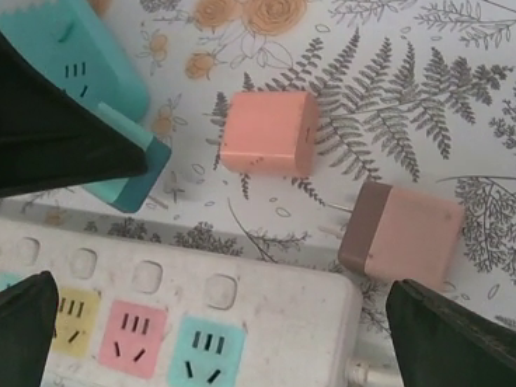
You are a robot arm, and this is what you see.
how far do the fingers have to go forward to get to the pink plug near (268, 133)
In millimeters, please.
131
Give the lateral move that would center the gripper on the pink plug near (268, 133). In millimeters, please.
right: 22
